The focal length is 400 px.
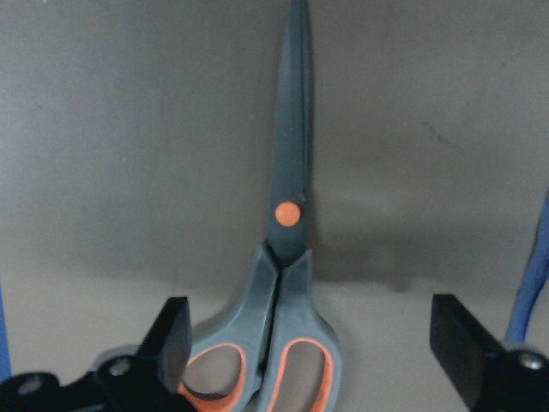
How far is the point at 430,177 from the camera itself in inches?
6.27

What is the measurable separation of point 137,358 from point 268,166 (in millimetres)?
89

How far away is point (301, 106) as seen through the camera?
15.5 centimetres

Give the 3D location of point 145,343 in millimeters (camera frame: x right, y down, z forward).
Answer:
(-36, 37, 106)

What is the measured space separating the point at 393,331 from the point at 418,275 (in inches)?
1.07

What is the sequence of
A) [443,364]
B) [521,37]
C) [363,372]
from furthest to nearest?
[363,372] → [521,37] → [443,364]

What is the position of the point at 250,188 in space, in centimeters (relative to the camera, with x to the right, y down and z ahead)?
(-1.1, -0.7, 16.5)

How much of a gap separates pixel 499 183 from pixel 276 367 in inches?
4.72

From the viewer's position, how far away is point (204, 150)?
0.537 feet

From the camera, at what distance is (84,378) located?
94 millimetres

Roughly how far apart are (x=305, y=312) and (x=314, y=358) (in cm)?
2.9

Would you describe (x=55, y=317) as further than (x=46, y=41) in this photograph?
Yes

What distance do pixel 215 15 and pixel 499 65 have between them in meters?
0.110

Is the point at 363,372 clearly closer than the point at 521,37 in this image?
No

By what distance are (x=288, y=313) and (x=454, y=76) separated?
115mm

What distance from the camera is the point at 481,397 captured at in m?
0.096

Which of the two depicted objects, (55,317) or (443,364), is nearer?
(443,364)

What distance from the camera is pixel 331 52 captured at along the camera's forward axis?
0.152 meters

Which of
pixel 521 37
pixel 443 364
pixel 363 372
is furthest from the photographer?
pixel 363 372

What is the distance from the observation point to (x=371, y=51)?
5.95 inches

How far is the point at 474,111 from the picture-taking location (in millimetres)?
154

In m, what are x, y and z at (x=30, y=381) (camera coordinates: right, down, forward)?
(-0.058, 0.041, 0.093)

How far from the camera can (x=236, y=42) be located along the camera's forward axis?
155 millimetres
